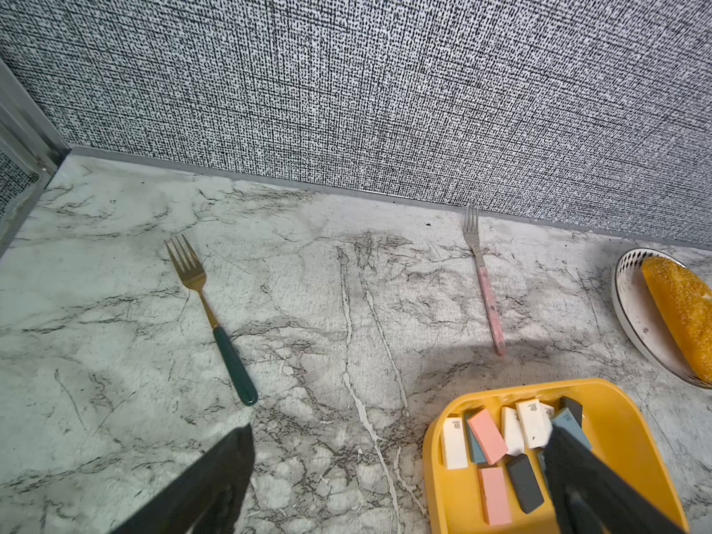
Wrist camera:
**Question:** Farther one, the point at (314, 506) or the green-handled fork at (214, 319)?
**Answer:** the green-handled fork at (214, 319)

